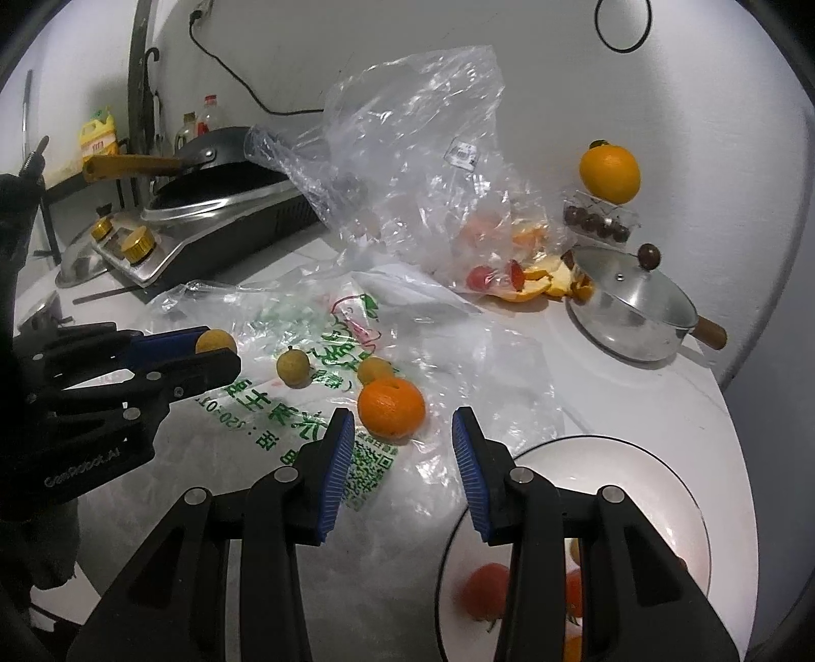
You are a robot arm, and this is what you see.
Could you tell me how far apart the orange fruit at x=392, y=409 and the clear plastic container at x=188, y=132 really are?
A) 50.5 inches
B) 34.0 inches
B
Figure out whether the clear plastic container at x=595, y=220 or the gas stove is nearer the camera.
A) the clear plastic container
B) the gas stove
B
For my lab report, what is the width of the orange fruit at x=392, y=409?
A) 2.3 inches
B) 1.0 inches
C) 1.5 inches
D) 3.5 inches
C
